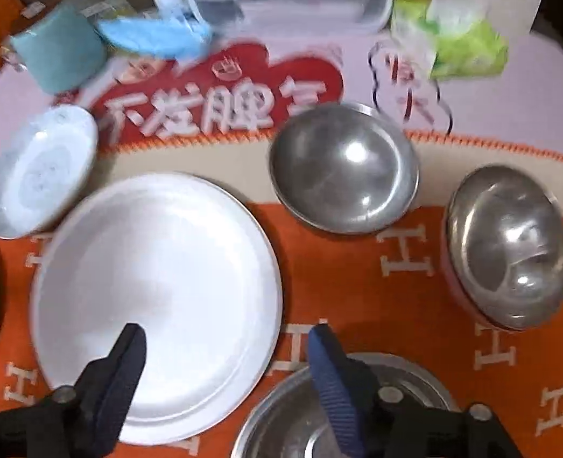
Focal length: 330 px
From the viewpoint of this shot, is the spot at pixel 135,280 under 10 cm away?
No
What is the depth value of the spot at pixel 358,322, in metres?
0.24
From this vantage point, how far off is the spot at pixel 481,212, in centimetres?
21
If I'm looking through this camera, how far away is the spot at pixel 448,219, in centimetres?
20
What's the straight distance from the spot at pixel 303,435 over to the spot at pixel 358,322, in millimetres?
93
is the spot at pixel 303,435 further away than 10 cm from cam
Yes
